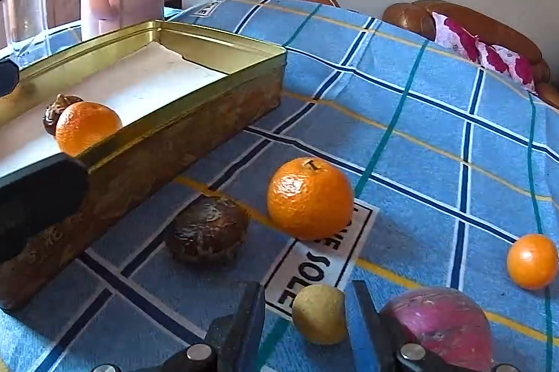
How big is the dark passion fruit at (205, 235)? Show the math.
True size ≈ 3.7 cm
Edge pixels: (188, 264), (229, 198)
Size in the image = sqrt((229 - 188)^2 + (264 - 198)^2) = 78 px
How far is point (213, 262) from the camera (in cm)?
15.5
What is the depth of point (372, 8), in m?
2.25
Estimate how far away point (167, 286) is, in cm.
14.0
